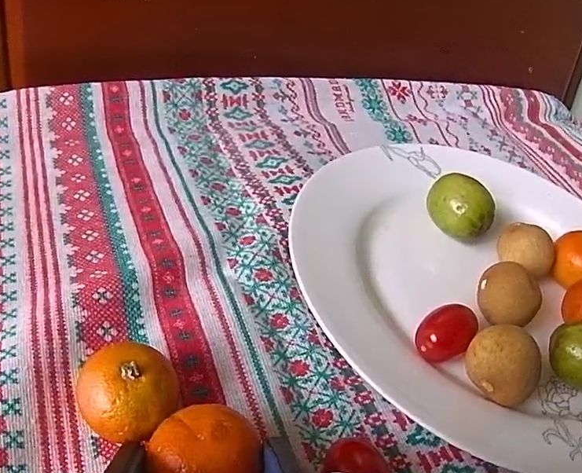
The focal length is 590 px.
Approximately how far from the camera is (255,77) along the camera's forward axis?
34.7 centimetres

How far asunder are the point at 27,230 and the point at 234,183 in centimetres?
10.1

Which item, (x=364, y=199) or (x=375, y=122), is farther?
(x=375, y=122)

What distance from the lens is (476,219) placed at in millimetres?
258

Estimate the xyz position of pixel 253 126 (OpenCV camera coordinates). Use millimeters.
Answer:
(-20, -62, 326)

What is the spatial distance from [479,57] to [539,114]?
0.070m

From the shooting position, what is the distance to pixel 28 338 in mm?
182

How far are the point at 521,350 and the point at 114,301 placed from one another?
146 mm

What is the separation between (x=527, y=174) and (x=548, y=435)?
0.179m

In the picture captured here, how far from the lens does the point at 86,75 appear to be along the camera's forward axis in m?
0.329

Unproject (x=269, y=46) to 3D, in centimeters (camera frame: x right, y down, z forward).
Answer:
(-1.1, -12.0, 35.7)

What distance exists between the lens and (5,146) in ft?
0.897

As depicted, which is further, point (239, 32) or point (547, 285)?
point (239, 32)

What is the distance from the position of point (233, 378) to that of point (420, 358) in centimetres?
6.7

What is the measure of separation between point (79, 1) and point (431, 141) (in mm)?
226

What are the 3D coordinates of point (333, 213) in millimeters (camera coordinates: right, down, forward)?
(19, -10, 259)

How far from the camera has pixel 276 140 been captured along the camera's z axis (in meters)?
0.318

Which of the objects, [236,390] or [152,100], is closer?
[236,390]

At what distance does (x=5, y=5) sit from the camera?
0.294 meters

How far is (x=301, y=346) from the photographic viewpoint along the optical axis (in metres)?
0.211

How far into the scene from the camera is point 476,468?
177mm

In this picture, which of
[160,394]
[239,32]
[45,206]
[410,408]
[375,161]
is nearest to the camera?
[160,394]

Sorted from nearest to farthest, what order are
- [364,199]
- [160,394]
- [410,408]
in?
[160,394]
[410,408]
[364,199]
